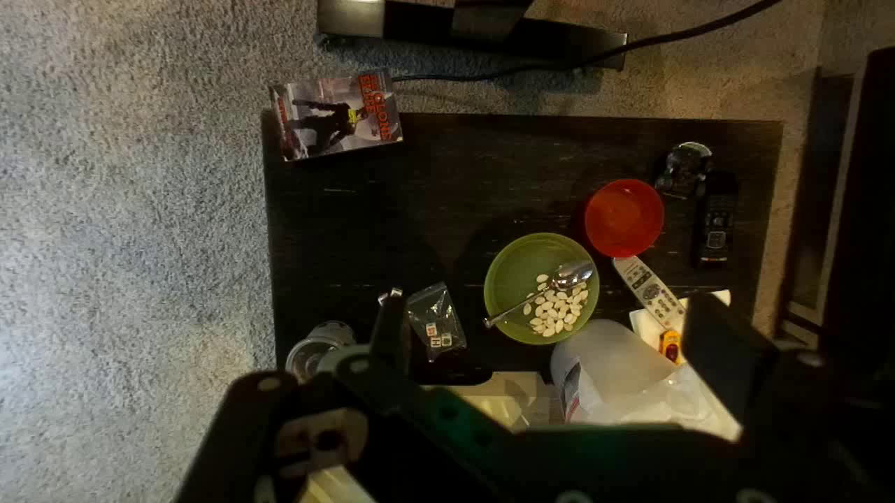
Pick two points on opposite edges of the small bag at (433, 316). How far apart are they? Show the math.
Real size ≈ 11.1 cm
Edge pixels: (422, 290), (448, 351)
Apparent size = sqrt((448 - 422)^2 + (351 - 290)^2) = 66 px
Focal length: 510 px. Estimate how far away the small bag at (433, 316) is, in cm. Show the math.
Distance from the camera = focal length * real size / apparent size = 510 * 11.1 / 66 = 85.8 cm
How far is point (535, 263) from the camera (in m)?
0.810
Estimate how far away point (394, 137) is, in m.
0.770
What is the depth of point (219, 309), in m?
1.259
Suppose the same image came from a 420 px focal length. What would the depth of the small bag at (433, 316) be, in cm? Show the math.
Distance from the camera = focal length * real size / apparent size = 420 * 11.1 / 66 = 70.6 cm
